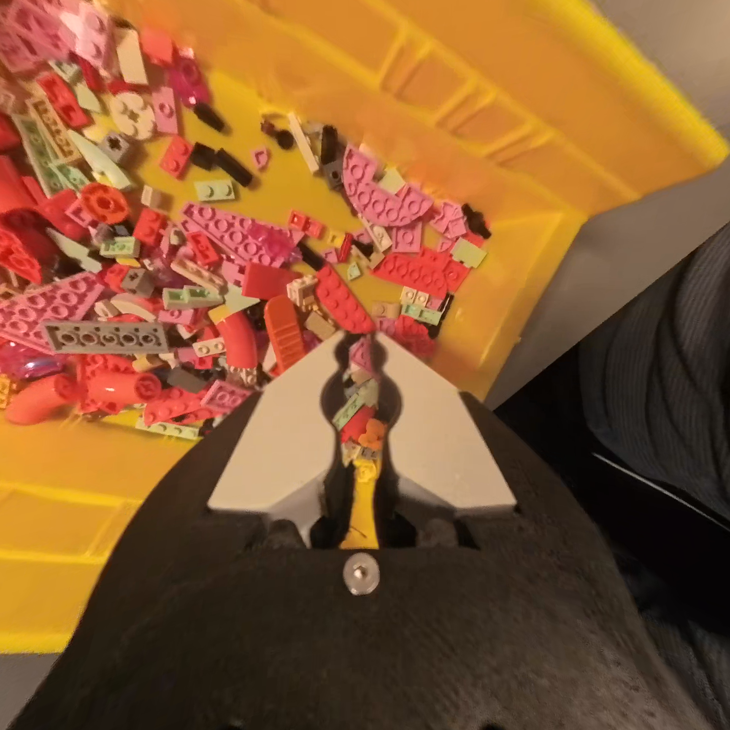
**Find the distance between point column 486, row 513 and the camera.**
6.3 cm.

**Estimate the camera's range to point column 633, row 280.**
21.6 cm.

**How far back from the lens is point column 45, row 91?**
12.0 cm.

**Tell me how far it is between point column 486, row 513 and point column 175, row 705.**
5.6 cm.

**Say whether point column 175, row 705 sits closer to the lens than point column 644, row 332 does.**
Yes.

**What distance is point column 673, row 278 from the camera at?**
25.2 cm.

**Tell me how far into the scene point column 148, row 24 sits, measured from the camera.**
11.6 cm.

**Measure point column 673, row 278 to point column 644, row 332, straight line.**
4.7 cm.

